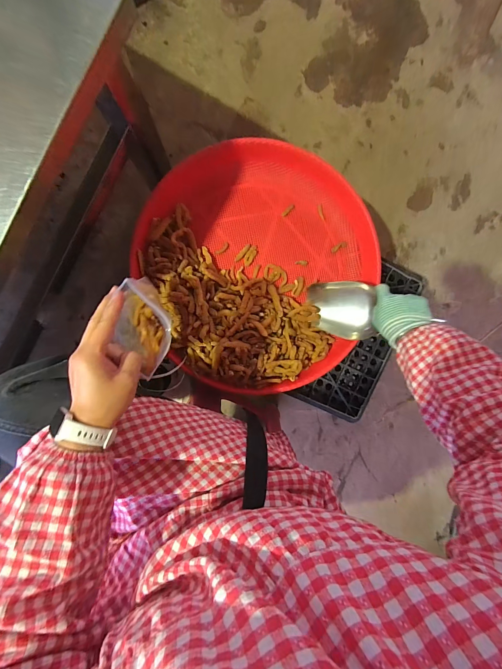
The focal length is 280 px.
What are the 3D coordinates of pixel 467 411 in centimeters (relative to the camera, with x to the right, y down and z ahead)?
(25.7, 9.1, 33.3)

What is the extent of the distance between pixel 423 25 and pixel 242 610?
145.2 centimetres

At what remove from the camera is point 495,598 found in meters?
0.14

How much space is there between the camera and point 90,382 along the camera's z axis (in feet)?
0.90

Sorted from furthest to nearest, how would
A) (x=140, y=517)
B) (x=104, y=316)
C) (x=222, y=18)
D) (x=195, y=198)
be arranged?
(x=222, y=18) > (x=195, y=198) > (x=140, y=517) > (x=104, y=316)

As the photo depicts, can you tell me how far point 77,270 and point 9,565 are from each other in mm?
727

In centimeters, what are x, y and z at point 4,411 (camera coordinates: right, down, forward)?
(-27.6, 8.6, 31.5)

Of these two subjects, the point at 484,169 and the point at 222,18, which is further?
the point at 484,169

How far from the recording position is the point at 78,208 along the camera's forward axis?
0.45m

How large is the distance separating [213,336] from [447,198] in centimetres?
92.9

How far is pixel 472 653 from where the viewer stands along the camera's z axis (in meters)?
0.13

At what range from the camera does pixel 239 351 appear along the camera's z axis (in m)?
0.55

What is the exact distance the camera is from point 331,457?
935mm

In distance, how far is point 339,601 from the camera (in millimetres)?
149

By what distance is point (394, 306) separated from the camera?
0.47m

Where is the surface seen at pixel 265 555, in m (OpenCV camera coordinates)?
(0.010, 0.146, 0.186)

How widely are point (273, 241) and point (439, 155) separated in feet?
2.39

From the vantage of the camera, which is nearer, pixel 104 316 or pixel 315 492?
pixel 104 316

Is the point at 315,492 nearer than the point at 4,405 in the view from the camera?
No

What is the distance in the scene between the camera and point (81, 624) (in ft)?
0.77

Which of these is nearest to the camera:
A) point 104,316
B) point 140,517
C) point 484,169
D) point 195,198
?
point 104,316

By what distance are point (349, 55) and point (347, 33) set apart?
2.42 inches

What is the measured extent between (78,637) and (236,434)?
24.0 cm
